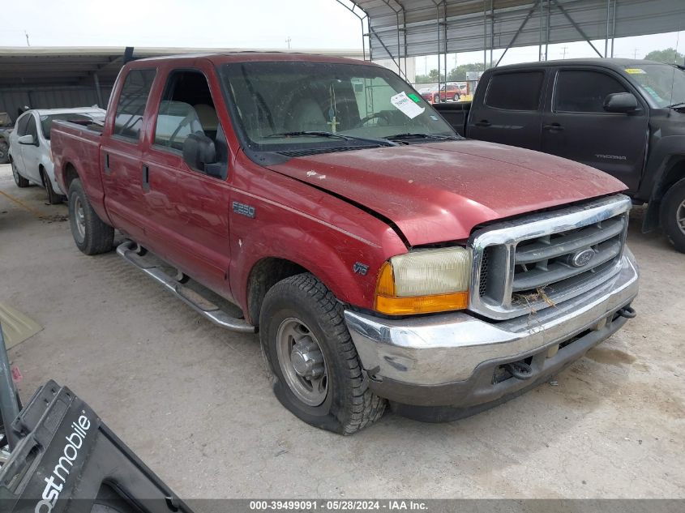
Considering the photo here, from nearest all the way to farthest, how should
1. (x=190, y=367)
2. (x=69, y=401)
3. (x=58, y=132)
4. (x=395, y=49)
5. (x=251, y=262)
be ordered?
(x=69, y=401), (x=251, y=262), (x=190, y=367), (x=58, y=132), (x=395, y=49)

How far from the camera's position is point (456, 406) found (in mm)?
2533

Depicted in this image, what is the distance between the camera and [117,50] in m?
18.4

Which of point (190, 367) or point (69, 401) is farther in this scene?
point (190, 367)

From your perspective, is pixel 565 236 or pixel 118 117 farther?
pixel 118 117

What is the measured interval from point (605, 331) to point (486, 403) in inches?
34.4

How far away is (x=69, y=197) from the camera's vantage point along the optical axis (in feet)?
20.4

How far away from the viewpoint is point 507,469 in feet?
8.61

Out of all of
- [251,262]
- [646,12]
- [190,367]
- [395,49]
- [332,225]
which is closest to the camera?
[332,225]

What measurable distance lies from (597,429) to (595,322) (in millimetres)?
598

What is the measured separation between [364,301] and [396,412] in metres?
0.71

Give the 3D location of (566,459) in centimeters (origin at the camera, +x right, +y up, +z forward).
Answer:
(112, -102, 268)

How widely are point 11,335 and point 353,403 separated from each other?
3138 mm

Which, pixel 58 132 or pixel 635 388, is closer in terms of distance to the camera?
pixel 635 388

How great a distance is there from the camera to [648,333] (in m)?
3.94

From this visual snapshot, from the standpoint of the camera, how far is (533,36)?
1098 cm

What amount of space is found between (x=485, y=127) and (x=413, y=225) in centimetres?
536

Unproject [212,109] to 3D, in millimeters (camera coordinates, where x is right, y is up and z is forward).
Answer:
(-831, 940, 3436)

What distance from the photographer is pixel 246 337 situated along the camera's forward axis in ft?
13.4

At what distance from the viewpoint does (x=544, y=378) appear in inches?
108

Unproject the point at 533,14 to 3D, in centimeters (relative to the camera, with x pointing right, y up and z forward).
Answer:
(382, 484, 1070)

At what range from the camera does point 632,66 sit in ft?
20.0

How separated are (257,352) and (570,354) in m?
2.10
